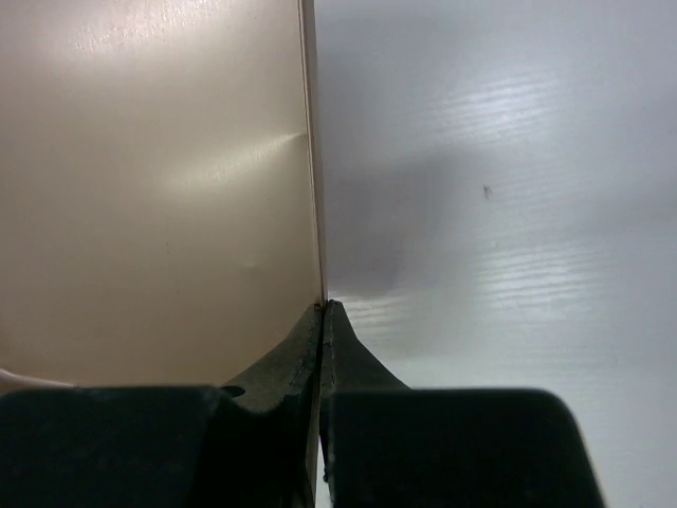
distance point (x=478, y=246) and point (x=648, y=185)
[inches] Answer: approx. 3 inches
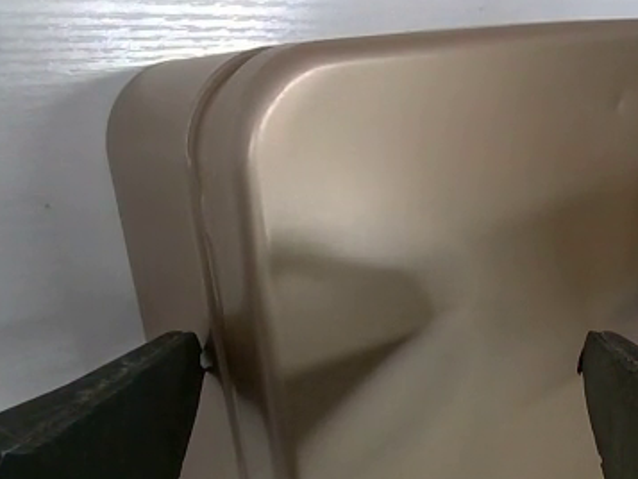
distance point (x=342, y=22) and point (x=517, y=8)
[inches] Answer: approx. 3 inches
